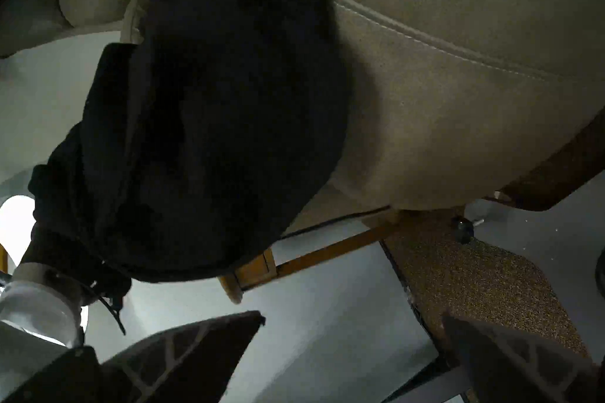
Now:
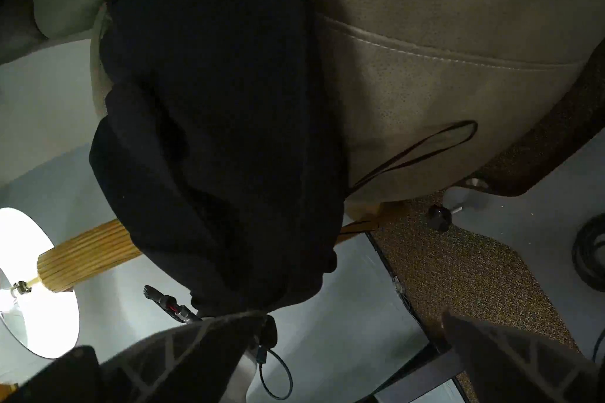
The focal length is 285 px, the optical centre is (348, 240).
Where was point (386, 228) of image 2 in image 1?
[401, 237]
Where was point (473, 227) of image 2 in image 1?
[494, 240]
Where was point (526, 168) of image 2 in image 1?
[550, 183]
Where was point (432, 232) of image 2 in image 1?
[449, 244]
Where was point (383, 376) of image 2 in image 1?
[391, 387]
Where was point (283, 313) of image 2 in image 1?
[291, 317]
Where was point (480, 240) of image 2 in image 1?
[499, 254]
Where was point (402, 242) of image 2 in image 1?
[417, 252]
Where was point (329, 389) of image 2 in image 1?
[336, 397]
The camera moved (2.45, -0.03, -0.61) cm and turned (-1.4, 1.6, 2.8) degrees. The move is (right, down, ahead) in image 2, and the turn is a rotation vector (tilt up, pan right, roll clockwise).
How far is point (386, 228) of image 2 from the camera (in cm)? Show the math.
Same point in image 1: (401, 237)
Lens distortion: small
Without the rotation = (401, 237) rotated by (1.4, -1.6, -2.8) degrees = (392, 228)
Parallax in x = 392 - 386 = 6 px, too small to triangulate
Depth by eye ≈ 111.5 cm
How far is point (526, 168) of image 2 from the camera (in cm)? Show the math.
Same point in image 1: (550, 183)
Lens distortion: too large to triangulate
Depth by eye ≈ 53.0 cm
